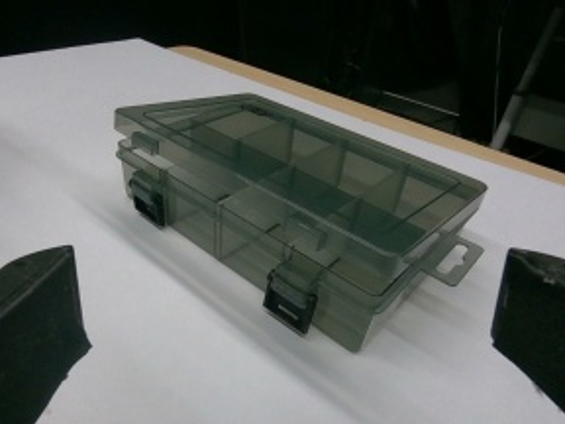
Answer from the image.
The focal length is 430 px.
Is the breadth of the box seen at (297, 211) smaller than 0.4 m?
yes
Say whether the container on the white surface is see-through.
Yes, it is.
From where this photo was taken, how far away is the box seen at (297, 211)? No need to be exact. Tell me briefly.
Depth: 0.19 m.
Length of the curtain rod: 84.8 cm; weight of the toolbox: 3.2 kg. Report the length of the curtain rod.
84.8 cm
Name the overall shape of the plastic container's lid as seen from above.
Rectangular
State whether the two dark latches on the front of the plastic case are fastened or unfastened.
Unfastened
